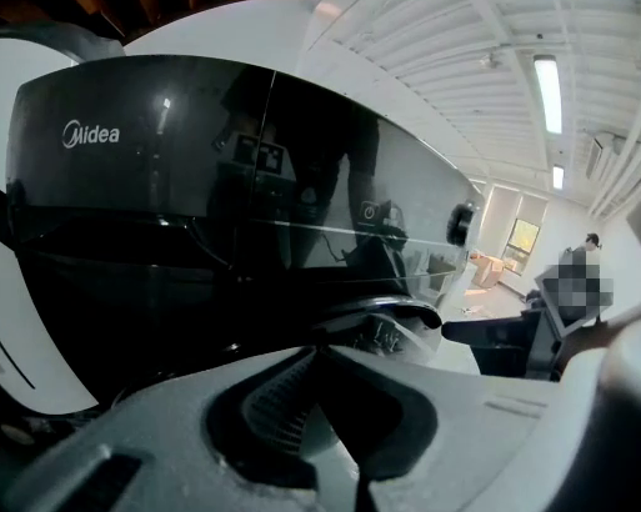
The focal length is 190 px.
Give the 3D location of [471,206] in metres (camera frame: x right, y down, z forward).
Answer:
(0.220, -0.071, 0.228)

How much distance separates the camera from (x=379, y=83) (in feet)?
7.290

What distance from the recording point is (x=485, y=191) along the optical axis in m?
4.014

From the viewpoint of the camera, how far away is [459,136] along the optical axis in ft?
9.953

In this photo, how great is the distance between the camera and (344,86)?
8.452 feet

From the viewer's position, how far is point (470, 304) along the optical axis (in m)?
2.518

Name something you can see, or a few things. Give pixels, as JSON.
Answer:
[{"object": "dark glass panel", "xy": [203, 187]}]

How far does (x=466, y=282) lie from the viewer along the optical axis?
94.51 inches

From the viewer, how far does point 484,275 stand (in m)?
3.201

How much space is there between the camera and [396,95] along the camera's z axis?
2429mm
